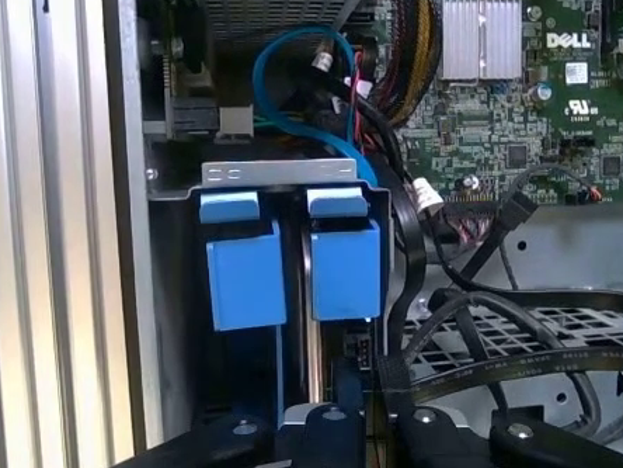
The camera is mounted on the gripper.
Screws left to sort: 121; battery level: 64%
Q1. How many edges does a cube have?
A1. 12 edges

Q2. What's the camera's distance to the spot at (341, 263)?
A2. 16.1cm

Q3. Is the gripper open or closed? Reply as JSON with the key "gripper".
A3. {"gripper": "closed"}

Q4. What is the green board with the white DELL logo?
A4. It is a computer motherboard.

Q5. Which object lies further away from the lens, point (424, 409) or point (580, 18)?
A5. point (580, 18)

Q6. How far into the scene is the motherboard at (573, 47), counting from the camera?
A6. 29.7cm

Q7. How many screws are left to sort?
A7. 121 screws

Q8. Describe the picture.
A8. A black gripper is over the inside of an open desktop computer, with two blue plastic parts in a bay, a green Dell circuit board and many cables, beside a ribbed silver surface.

Q9. What's the straight distance from point (21, 75) over to point (424, 409)?
A9. 27.3cm

